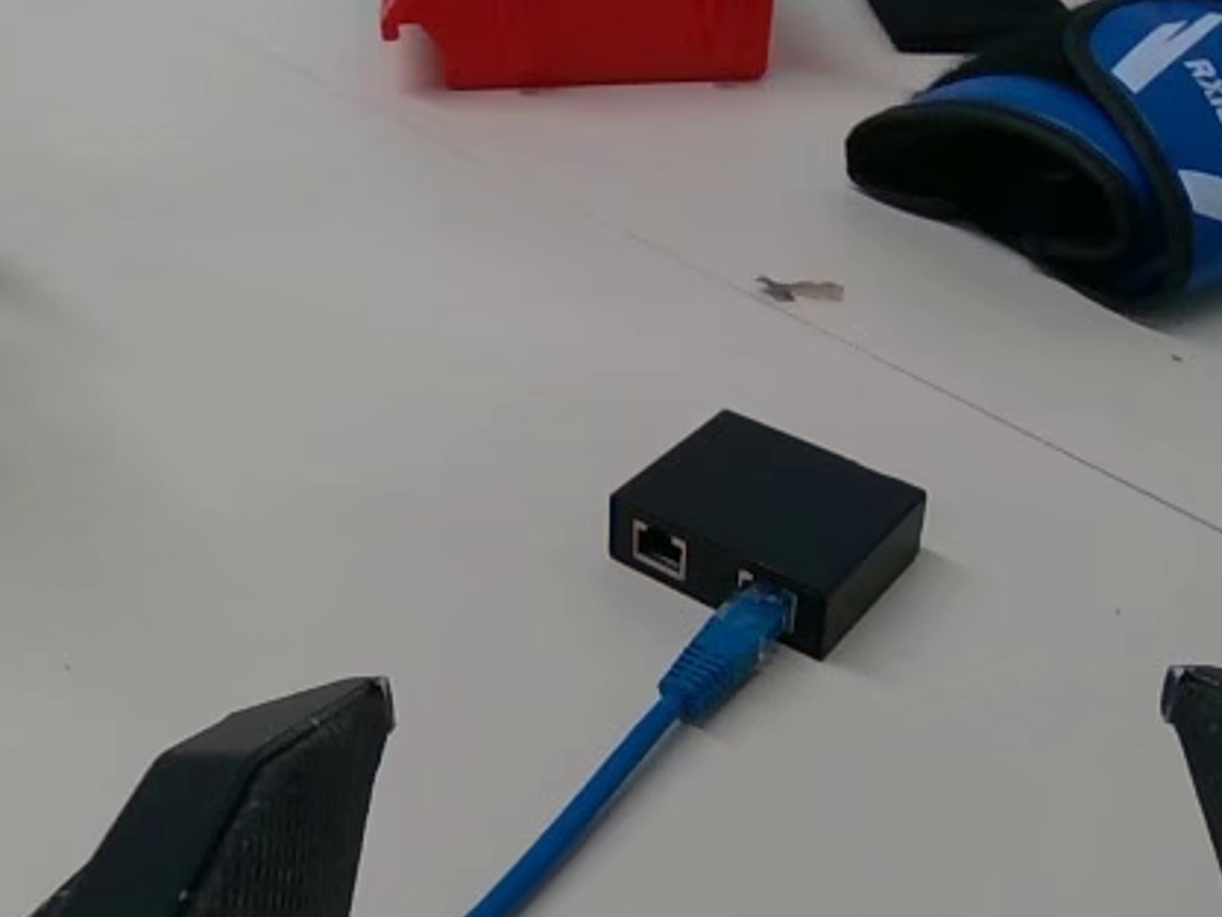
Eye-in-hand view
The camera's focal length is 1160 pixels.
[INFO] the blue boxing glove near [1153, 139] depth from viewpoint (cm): 32.7
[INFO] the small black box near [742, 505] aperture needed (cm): 5.9
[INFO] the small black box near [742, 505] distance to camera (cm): 24.7
